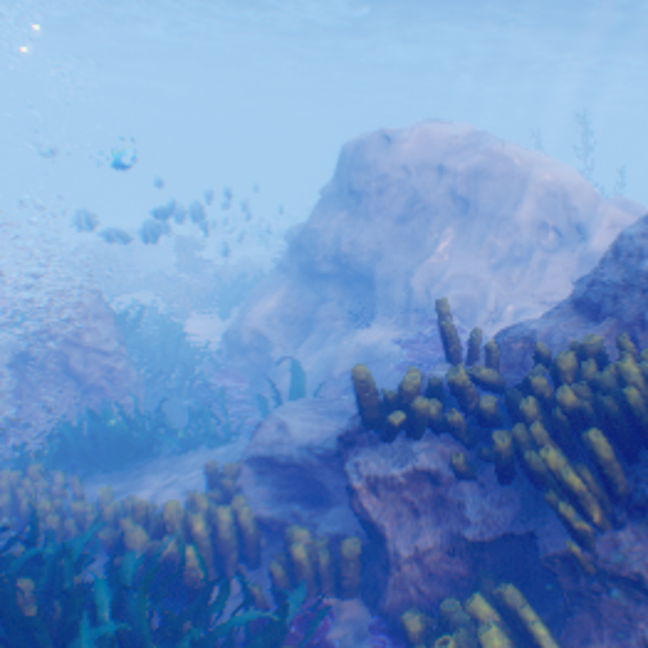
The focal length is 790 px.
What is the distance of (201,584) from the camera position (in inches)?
256

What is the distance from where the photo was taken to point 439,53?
151 ft

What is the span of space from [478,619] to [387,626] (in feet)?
3.96

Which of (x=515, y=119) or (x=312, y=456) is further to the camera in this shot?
(x=515, y=119)

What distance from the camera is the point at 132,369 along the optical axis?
1481 centimetres

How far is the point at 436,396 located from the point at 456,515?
3.23 feet

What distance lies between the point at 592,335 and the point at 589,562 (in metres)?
1.72

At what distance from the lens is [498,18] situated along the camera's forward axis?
35804 mm

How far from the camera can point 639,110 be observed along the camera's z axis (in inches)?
2346

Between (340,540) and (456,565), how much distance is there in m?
1.24

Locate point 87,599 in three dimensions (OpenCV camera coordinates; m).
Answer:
(-1.72, 2.10, 6.50)

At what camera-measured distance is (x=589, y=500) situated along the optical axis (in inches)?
189

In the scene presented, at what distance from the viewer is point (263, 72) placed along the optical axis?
208 ft

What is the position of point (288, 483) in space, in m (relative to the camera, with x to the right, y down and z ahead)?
(-0.29, 1.61, 8.23)

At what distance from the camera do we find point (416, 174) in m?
15.5

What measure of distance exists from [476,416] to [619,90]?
171 feet

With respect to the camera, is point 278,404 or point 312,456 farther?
point 278,404

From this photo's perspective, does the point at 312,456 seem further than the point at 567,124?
No

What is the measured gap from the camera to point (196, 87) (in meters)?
78.9

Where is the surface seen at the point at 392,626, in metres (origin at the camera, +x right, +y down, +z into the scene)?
(0.57, 2.32, 6.11)

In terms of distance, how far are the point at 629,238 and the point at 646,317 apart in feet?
3.03

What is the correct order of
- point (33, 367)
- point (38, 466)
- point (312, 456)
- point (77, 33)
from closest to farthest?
point (312, 456)
point (38, 466)
point (33, 367)
point (77, 33)

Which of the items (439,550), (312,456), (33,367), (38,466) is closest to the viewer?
(439,550)
